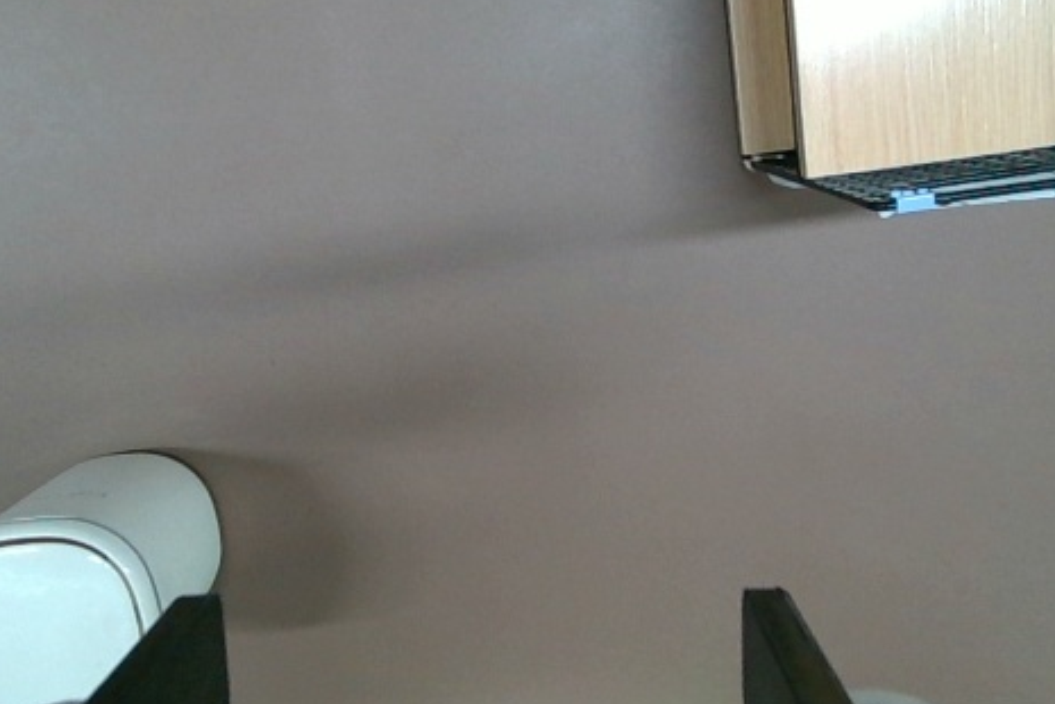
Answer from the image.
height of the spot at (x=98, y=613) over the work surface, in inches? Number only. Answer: 5.4
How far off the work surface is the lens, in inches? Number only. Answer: 24.0
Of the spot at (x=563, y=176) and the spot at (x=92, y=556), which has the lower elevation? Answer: spot at (x=563, y=176)
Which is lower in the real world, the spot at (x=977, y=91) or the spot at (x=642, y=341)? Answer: spot at (x=642, y=341)
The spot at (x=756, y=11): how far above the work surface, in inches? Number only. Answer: 1.0
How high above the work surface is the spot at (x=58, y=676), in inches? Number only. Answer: 5.5
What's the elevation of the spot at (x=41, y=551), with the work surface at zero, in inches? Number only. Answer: 5.4
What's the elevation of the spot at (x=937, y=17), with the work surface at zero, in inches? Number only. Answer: 4.8
